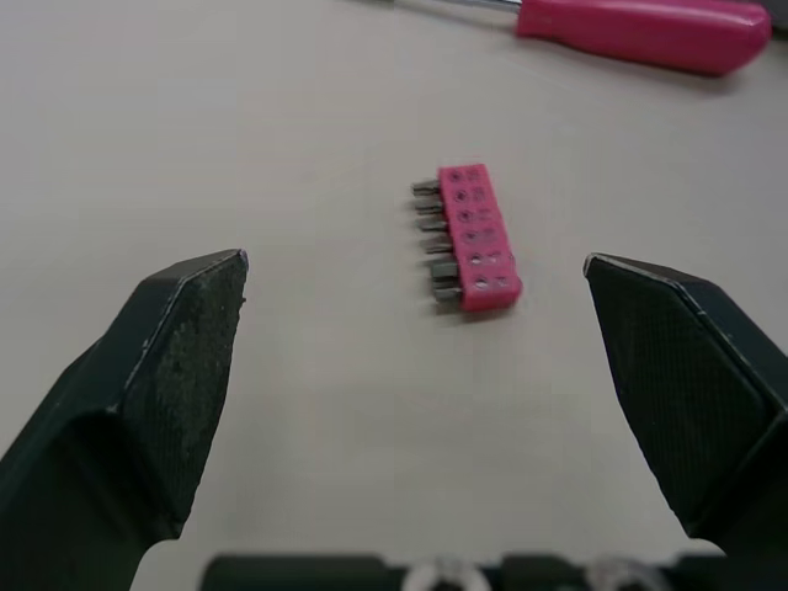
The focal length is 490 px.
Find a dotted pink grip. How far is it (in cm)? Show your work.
Pixel: (490, 283)
Edge pixels: (452, 241), (505, 231)
Span in the image = sqrt((505 - 452)^2 + (241 - 231)^2) = 54 px
Actual span ≈ 1.6 cm
Depth = focal length * actual span / span in the image = 490 * 1.6 / 54 = 14.5 cm
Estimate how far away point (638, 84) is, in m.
0.193
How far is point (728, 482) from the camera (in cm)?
6.0
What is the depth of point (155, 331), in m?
0.061
